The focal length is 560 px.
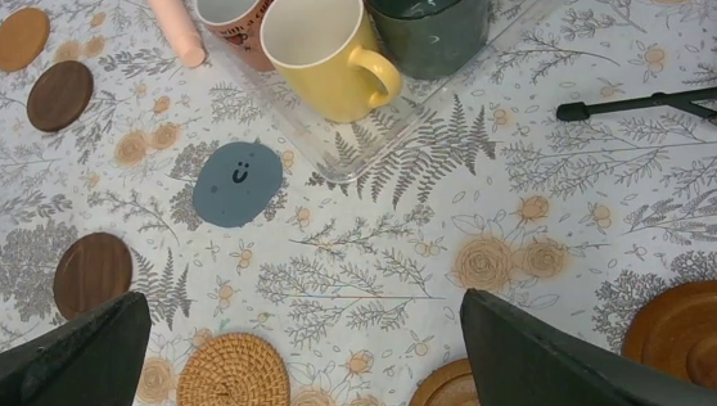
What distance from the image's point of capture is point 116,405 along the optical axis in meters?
0.118

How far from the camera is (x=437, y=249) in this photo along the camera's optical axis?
432 mm

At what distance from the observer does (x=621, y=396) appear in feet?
0.258

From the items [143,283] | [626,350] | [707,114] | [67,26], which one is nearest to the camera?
[626,350]

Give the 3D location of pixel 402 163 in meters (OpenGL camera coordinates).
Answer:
(0.035, 0.032, -0.466)

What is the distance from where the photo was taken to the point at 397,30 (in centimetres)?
41.6

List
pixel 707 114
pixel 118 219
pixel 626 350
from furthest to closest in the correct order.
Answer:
pixel 118 219
pixel 707 114
pixel 626 350

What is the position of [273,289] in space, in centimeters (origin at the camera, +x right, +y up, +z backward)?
(-7.2, -7.2, -45.6)

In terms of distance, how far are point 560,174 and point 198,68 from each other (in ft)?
1.191

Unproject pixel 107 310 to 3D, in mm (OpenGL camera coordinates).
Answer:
(-56, -24, -119)

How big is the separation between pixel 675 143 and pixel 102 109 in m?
0.533

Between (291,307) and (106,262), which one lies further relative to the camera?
(106,262)

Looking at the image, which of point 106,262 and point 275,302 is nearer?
point 275,302

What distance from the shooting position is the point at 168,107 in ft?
1.836

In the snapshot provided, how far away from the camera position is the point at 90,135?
578 mm

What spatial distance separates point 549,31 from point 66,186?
1.595ft

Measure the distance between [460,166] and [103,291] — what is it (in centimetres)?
33.9

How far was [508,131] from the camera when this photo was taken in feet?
1.479

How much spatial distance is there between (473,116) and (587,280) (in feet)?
0.511

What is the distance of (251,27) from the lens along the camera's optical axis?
46.5 cm

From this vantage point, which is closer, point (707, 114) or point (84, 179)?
point (707, 114)

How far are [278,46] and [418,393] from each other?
277 millimetres

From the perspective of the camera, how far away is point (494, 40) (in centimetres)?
47.3
